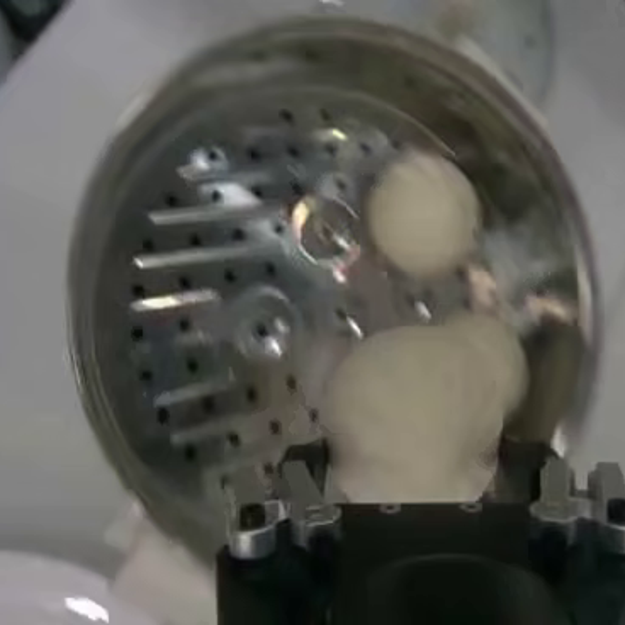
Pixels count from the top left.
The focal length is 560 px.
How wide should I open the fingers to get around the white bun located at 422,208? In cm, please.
7.7 centimetres or so.

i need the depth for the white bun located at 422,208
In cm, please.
It's 33.5 centimetres away.

